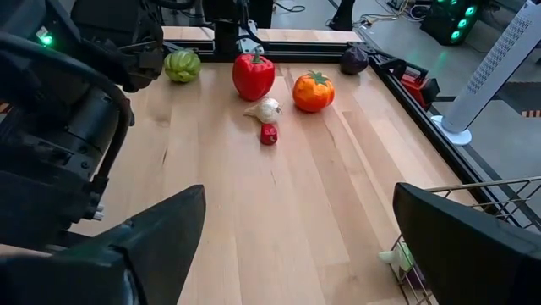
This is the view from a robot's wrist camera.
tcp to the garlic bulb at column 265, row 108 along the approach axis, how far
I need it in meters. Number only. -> 0.390
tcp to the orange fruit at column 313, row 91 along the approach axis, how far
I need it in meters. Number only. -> 0.427
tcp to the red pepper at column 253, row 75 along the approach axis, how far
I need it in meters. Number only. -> 0.428
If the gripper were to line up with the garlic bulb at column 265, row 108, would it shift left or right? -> left
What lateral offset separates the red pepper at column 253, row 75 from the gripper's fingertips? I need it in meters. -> 0.043 left
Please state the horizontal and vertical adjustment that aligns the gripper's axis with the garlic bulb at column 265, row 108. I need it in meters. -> 0.019 left, 0.042 down
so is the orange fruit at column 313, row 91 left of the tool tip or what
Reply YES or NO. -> NO
